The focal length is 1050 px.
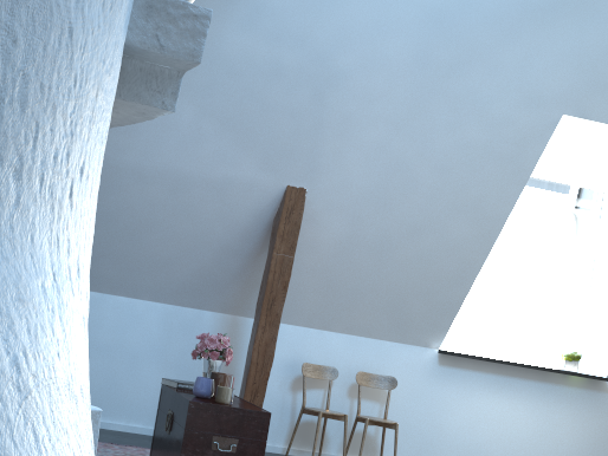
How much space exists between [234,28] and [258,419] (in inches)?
95.5

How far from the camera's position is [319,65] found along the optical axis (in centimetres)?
654

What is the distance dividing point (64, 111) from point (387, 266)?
19.8 ft

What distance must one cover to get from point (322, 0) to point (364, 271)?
2148mm

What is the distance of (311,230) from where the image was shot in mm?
7316

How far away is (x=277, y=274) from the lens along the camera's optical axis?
23.3 feet

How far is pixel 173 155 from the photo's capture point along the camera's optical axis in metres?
6.81

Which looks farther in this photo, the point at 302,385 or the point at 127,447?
the point at 302,385

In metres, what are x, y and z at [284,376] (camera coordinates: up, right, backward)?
(-1.10, -0.15, -7.80)

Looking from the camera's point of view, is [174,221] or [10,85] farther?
[174,221]

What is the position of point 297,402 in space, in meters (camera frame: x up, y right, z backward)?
(-1.30, -0.05, -7.81)

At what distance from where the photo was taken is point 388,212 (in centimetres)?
729

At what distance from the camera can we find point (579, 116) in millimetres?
6984

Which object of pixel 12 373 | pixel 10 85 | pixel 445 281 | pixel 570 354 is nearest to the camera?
pixel 12 373

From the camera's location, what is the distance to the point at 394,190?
7.18 m

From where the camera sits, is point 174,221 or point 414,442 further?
point 414,442

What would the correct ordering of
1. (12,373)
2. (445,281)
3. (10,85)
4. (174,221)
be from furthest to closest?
1. (445,281)
2. (174,221)
3. (10,85)
4. (12,373)

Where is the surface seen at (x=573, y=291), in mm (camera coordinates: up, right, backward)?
(-1467, 6216, -24816)

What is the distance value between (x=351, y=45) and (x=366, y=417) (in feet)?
9.01

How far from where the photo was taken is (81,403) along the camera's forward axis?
1.68m

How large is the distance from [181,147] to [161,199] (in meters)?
0.43

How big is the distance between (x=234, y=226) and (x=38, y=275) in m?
5.66

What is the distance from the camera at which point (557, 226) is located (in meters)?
14.4
